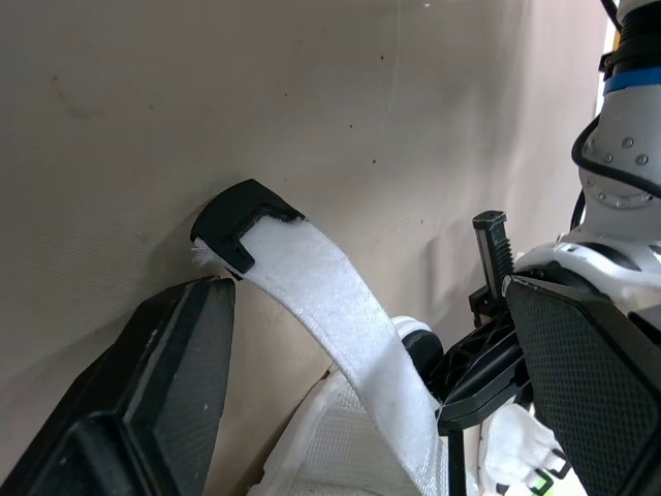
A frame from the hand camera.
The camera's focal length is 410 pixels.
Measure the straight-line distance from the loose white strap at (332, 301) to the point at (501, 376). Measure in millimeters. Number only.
100

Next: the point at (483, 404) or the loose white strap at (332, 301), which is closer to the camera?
loose white strap at (332, 301)

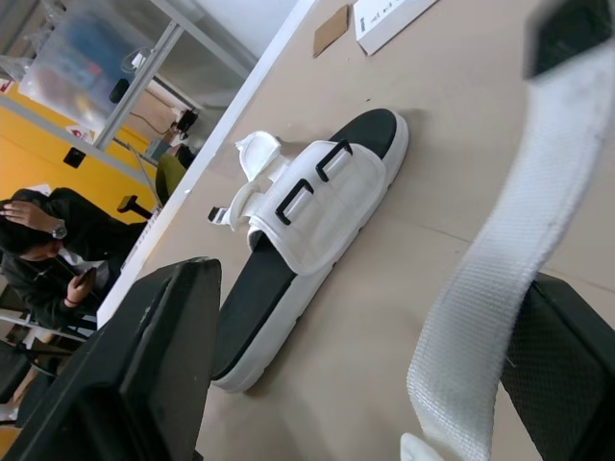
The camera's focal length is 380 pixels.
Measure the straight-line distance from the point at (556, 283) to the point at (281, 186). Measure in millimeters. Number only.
206

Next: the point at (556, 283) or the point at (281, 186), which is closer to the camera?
point at (556, 283)

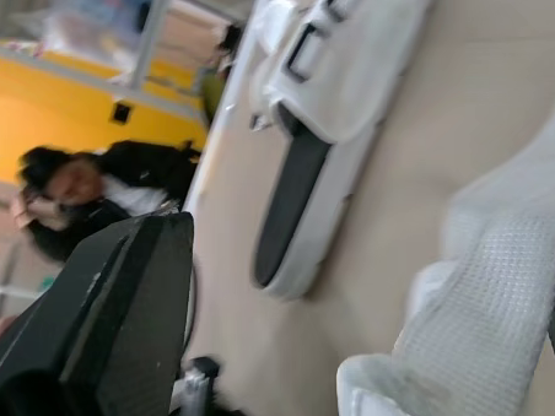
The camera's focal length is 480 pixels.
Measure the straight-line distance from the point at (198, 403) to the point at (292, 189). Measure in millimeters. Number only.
152

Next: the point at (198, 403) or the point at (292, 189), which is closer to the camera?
point at (198, 403)

